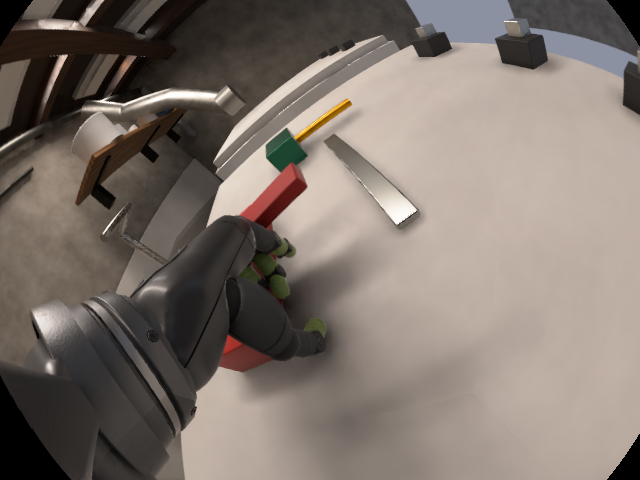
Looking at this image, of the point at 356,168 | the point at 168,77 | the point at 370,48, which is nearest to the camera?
the point at 356,168

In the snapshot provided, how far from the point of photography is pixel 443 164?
0.193 meters

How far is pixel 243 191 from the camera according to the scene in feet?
1.668

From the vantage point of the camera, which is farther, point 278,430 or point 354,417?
point 278,430

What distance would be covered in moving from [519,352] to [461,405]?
0.148 ft

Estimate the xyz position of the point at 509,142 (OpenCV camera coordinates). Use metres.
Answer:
(0.187, -0.096, 0.152)

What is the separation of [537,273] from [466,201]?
8.4cm

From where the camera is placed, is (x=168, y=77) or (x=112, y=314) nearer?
(x=112, y=314)

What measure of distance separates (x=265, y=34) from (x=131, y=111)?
1904 mm

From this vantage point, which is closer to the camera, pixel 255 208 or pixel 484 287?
pixel 484 287

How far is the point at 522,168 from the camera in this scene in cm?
13.3

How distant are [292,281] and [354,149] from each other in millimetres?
207

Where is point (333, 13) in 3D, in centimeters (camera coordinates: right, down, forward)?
(17.6, -294.8, 186.8)

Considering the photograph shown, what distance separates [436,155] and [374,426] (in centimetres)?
24.7

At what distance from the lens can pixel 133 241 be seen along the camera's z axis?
1.014 meters

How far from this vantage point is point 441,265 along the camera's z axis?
0.145 meters

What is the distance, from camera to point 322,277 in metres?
0.209

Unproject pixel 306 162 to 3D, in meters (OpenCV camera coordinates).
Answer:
(-0.024, -0.136, 0.380)

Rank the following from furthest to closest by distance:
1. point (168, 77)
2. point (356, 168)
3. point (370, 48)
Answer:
point (168, 77)
point (370, 48)
point (356, 168)

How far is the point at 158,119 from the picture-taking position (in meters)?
1.471

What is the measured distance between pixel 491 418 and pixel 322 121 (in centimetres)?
46.2

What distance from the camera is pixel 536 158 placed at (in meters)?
0.125

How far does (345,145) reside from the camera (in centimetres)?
31.4
